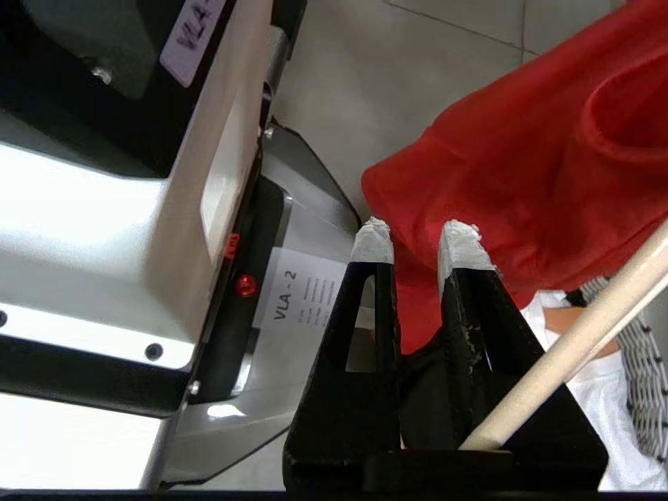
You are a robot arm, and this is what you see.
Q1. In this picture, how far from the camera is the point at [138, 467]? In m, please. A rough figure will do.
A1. 0.29 metres.

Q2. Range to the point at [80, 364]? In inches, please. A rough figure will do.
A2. 12 inches.

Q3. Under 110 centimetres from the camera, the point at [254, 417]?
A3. Yes.

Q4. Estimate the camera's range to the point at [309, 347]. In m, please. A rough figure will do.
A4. 0.53 metres.

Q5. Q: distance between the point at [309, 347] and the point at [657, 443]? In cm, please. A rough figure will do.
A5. 42 centimetres.

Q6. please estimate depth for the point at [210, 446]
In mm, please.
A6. 478 millimetres.

